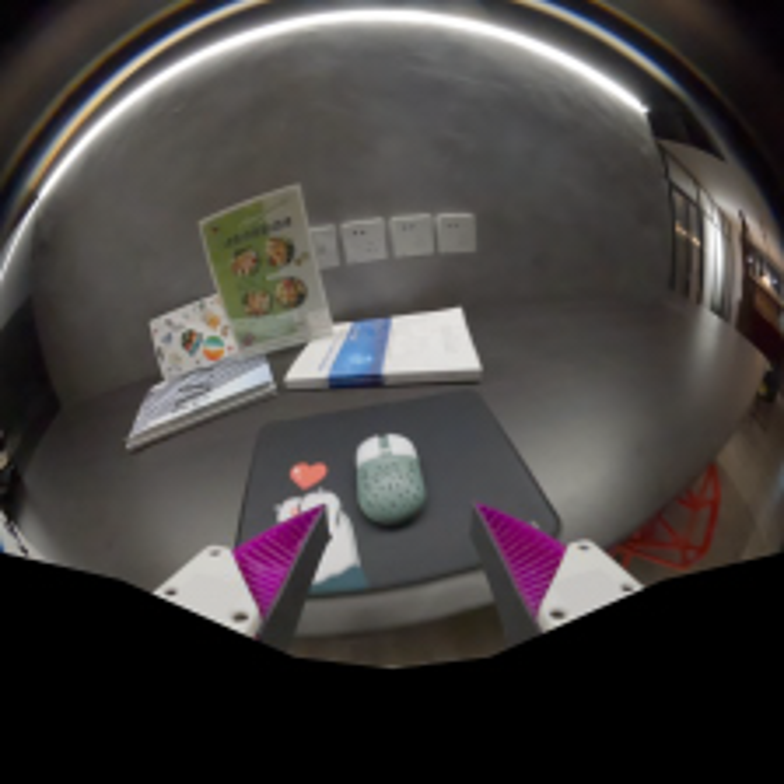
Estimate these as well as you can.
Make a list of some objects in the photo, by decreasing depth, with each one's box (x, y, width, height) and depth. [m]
white wall socket: [438, 214, 38, 38]; 0.601 m
white wall socket: [388, 214, 46, 45]; 0.593 m
white wall socket: [340, 217, 48, 45]; 0.581 m
white patterned card: [150, 294, 88, 88]; 0.577 m
white wall socket: [312, 224, 28, 46]; 0.568 m
green menu sign: [200, 186, 132, 171]; 0.521 m
white book: [284, 308, 199, 80]; 0.505 m
white book: [126, 357, 150, 95]; 0.465 m
black mouse pad: [238, 392, 322, 200]; 0.314 m
green computer mouse: [357, 434, 70, 91]; 0.255 m

